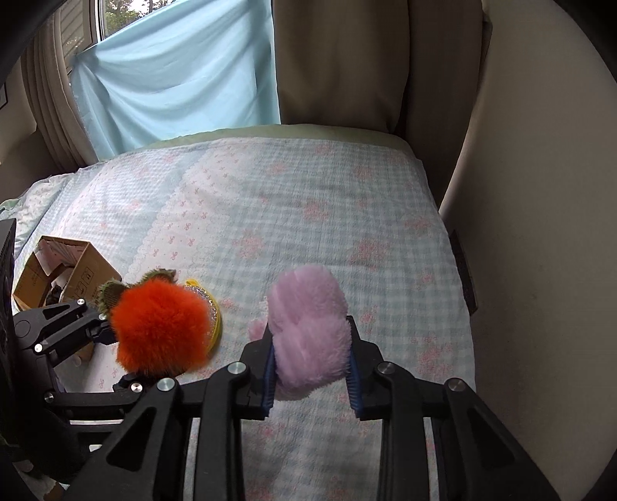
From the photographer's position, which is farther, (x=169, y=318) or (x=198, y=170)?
(x=198, y=170)

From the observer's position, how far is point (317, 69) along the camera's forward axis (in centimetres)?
46.8

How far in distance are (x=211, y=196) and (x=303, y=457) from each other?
439 millimetres

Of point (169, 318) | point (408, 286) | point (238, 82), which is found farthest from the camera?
point (238, 82)

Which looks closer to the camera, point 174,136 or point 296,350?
point 296,350

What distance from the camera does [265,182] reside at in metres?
0.423

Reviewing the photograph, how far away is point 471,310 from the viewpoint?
0.457 meters

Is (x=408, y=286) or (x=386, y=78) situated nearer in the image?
(x=408, y=286)

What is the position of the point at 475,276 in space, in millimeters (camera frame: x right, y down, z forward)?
(393, 30, 457)

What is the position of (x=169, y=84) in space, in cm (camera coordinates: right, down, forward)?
(-58.9, -76.0, 64.7)

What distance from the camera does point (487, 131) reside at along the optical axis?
0.367 meters

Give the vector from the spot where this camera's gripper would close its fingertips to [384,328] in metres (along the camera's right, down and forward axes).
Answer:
(0.085, 0.036, 0.125)

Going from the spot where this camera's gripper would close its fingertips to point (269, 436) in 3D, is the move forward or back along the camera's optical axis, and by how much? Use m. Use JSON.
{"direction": "forward", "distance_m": 0.061}

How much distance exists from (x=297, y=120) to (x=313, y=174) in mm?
352

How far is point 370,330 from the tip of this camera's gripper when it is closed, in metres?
0.147

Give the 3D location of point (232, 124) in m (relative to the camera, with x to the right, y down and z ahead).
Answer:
(-0.322, -0.589, 0.834)

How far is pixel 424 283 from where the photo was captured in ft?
0.918

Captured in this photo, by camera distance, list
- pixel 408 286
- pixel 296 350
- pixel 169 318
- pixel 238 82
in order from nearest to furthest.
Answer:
pixel 296 350
pixel 169 318
pixel 408 286
pixel 238 82

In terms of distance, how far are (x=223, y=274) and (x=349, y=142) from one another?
1.377ft

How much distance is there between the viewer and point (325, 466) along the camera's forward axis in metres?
0.168

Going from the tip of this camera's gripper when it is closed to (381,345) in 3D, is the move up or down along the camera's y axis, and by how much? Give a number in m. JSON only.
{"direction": "down", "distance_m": 0.053}

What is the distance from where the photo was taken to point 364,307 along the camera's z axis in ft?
0.889

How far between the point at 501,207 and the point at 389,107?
384 mm

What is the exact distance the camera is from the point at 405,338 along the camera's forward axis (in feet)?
0.800

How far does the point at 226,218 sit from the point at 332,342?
343 mm

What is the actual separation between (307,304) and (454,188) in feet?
2.254

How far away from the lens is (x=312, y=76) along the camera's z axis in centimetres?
49.4
